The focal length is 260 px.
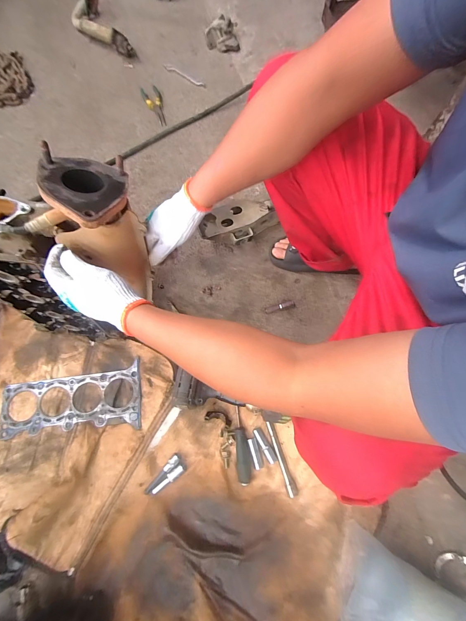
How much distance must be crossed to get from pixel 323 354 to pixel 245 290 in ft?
1.65

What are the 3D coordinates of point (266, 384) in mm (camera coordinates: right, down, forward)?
(32, 71, 244)

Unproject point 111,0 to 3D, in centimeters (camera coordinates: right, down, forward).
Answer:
(-56.7, -143.4, 123.6)

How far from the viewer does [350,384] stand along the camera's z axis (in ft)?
0.69

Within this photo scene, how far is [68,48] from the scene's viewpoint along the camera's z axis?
1151 mm

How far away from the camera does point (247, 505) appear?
0.54 metres

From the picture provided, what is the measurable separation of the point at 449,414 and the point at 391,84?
12.57 inches

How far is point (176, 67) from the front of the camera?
106.9 cm

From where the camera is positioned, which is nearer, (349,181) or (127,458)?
(349,181)

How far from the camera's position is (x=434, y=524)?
57.1 cm

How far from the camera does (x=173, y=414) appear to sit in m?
0.60

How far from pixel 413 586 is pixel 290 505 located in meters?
0.23

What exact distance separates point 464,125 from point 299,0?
1.55 meters

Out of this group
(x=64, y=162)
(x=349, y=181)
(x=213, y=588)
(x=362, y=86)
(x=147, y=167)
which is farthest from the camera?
(x=147, y=167)

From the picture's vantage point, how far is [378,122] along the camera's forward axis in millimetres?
385

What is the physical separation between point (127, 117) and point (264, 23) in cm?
71.0

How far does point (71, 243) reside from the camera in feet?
1.30

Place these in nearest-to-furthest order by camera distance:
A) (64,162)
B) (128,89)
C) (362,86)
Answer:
(362,86) → (64,162) → (128,89)

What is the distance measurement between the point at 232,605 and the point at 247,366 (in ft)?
1.84

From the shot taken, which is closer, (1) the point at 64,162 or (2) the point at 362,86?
(2) the point at 362,86

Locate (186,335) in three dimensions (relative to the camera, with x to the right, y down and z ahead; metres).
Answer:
(-0.053, 0.029, 0.288)

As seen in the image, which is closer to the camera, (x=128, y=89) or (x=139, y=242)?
(x=139, y=242)

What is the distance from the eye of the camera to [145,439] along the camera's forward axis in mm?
576
